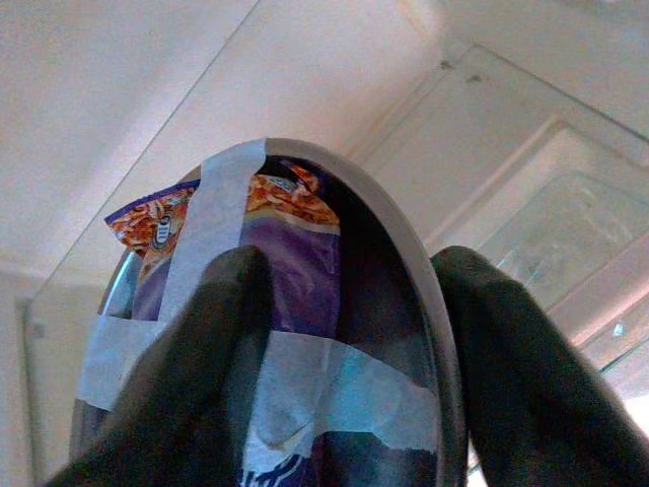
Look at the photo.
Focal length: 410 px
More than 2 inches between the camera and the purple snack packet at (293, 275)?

Yes.

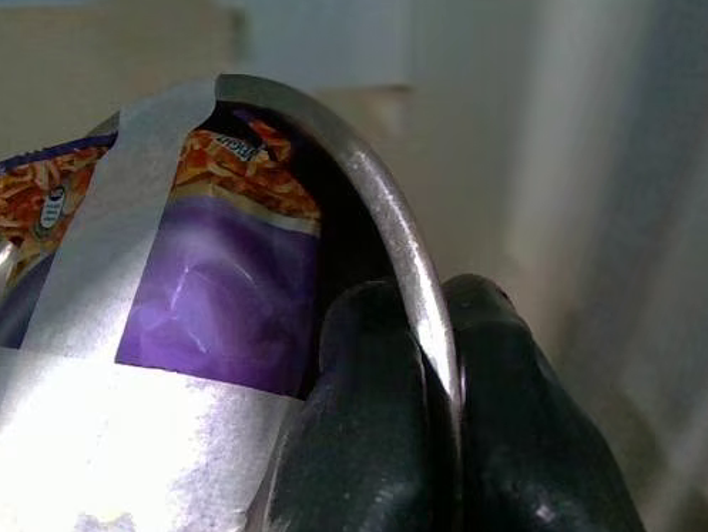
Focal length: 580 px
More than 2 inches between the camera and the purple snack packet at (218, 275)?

Yes.

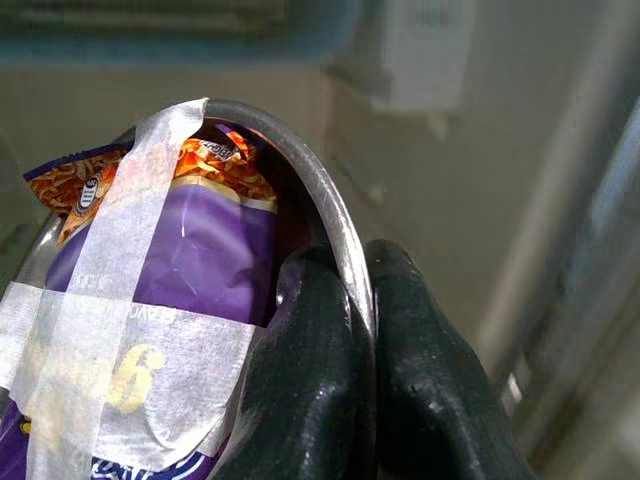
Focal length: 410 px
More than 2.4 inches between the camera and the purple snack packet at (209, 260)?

Yes.

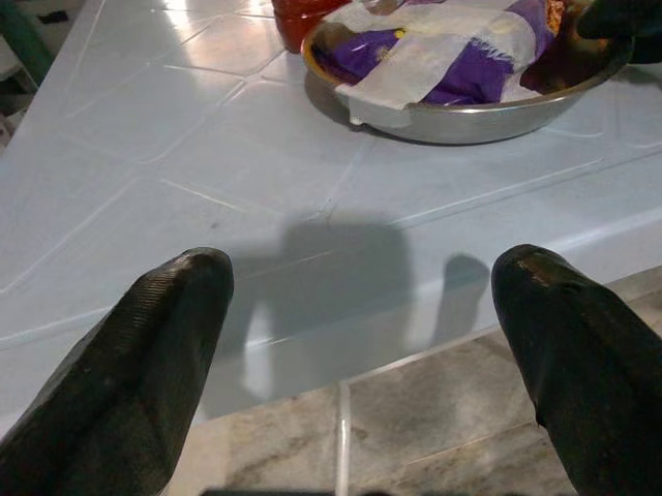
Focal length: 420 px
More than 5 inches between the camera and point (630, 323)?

No.

